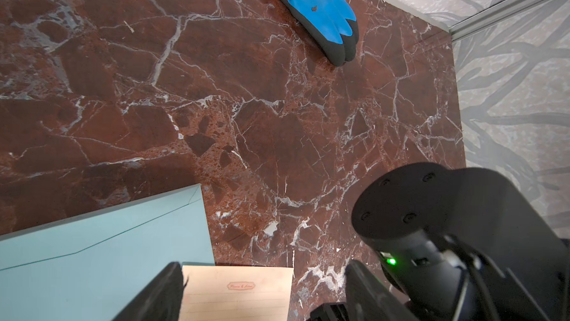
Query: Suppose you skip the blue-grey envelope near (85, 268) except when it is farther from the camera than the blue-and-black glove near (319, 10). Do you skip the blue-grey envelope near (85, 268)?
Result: yes
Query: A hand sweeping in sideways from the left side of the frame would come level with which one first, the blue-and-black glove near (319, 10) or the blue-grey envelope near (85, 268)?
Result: the blue-grey envelope
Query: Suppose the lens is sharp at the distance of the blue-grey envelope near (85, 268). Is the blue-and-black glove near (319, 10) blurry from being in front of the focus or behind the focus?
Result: behind the focus
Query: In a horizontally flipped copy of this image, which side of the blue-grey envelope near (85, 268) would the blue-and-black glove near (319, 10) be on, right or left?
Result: left
